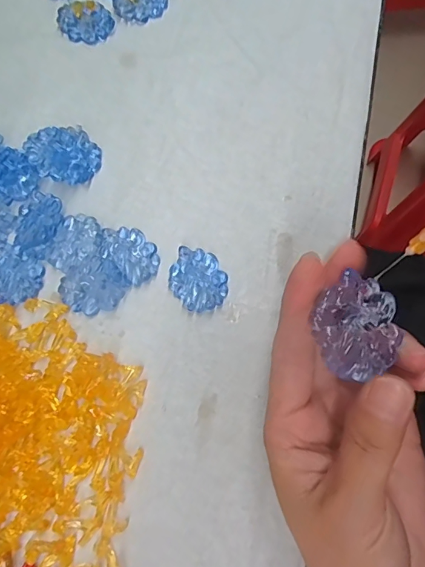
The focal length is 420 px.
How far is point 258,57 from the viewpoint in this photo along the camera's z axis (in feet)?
0.907

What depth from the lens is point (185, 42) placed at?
281 millimetres

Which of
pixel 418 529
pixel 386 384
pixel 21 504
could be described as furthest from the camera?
pixel 21 504

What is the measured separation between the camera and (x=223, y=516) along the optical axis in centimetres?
20.8

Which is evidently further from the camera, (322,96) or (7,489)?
(322,96)

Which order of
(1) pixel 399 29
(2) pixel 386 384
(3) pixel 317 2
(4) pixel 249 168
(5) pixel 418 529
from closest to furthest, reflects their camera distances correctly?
1. (2) pixel 386 384
2. (5) pixel 418 529
3. (4) pixel 249 168
4. (3) pixel 317 2
5. (1) pixel 399 29

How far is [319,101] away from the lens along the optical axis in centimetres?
26.4

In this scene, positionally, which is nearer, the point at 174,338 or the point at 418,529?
the point at 418,529

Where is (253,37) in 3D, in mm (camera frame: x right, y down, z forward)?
(27, -163, 281)

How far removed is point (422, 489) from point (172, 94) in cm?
25.1

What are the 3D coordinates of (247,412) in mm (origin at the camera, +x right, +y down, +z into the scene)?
(18, 67, 220)

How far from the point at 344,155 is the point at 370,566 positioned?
0.209m

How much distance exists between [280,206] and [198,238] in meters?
0.052

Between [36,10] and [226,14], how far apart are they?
0.129 m

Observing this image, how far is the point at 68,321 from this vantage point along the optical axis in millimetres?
233

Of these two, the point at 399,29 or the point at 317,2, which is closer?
the point at 317,2

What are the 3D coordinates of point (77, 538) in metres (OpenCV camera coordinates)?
(-0.065, 0.122, 0.204)

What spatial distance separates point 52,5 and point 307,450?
31.7 cm

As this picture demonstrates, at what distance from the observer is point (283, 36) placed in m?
0.281

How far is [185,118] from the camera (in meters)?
0.265

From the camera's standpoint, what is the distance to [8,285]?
236mm

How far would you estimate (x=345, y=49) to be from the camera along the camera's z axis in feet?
0.904

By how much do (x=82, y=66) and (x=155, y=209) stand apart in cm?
11.3
